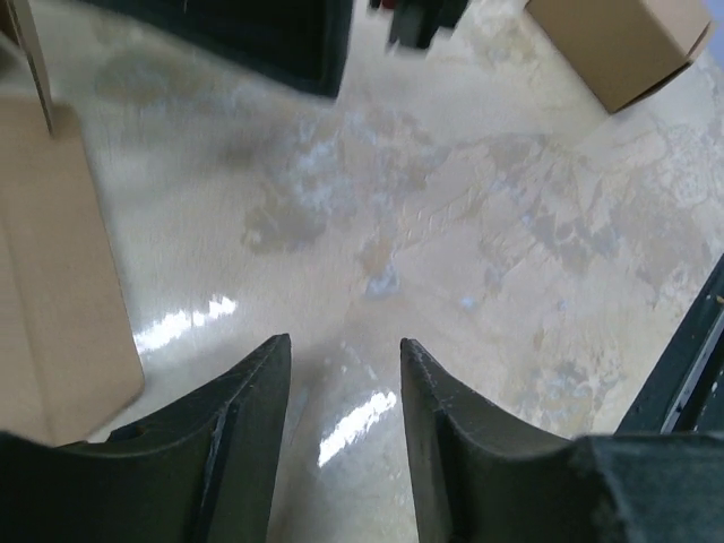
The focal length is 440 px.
Query: which one is more distant pixel 339,135 or pixel 126,371
Tell me briefly.
Result: Looks like pixel 339,135.
Query: Work out whether pixel 3,163 or pixel 414,235 is the more distant one. Answer in a sentence.
Result: It would be pixel 414,235.
Query: Find the distance between pixel 390,291 and the camera. Tell me briefly.
Result: About 20 cm from the camera.
Query: quick check: pixel 195,111 or pixel 129,292 closer to cam? Tell me briefly.
Result: Pixel 129,292.
Query: Distance of pixel 390,291 relative to pixel 126,371? Tell me briefly.
Result: Just about 11 cm.
Query: Calculate the distance from pixel 129,292 to pixel 414,235. Tell me briefly.
Result: Somewhere around 13 cm.
